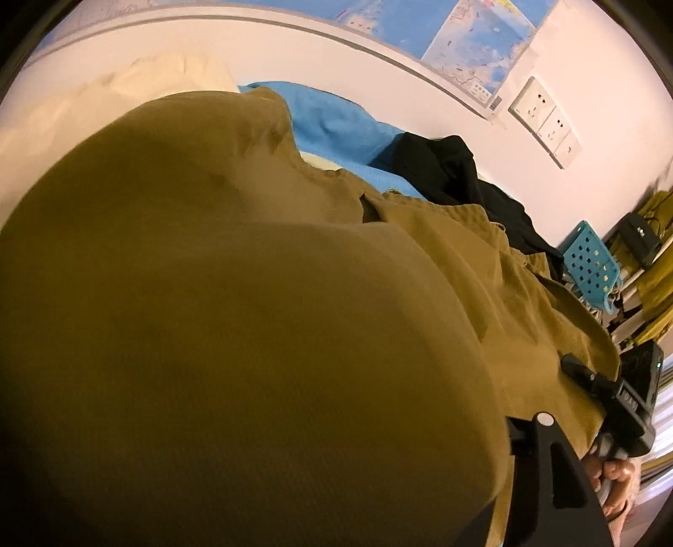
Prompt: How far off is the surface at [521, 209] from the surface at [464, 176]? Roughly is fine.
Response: around 25 cm

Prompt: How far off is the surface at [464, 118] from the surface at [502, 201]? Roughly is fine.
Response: around 16 cm

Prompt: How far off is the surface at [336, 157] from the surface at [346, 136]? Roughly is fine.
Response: around 3 cm

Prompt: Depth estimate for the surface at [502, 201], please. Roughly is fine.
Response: around 37 cm

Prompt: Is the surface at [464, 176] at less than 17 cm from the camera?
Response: no

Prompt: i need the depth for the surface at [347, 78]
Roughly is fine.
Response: around 25 cm

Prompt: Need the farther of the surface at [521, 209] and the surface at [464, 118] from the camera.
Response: the surface at [521, 209]

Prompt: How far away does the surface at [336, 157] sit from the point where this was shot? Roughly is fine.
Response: around 31 cm

